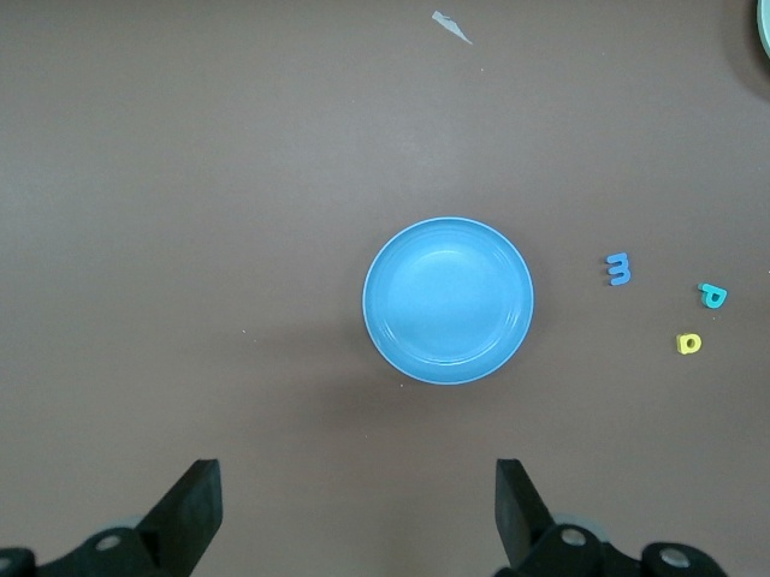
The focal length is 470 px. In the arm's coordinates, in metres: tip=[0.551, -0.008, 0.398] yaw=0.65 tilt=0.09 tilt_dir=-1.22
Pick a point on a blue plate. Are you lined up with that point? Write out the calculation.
Blue plate: pixel (448, 287)
Where the gripper would land: (389, 288)
Gap right in the image: about 0.070 m
Gap up in the image: about 0.000 m
Image right, in the arm's axes = (cos(yaw), sin(yaw)) = (cos(0.65), sin(0.65)) = (0.796, 0.605)
Image up, in the arm's axes = (-sin(yaw), cos(yaw)) = (-0.605, 0.796)
Move = gap right * image right + gap up * image up = 0.070 * (0.796, 0.605) + 0.000 * (-0.605, 0.796) = (0.056, 0.042) m
New position = tip + move = (0.551, -0.008) + (0.056, 0.042) = (0.607, 0.034) m
Distance to move = sqrt(0.056^2 + 0.042^2) = 0.070 m
Lined up (within 0.02 m)? 0.070 >= 0.02, so no
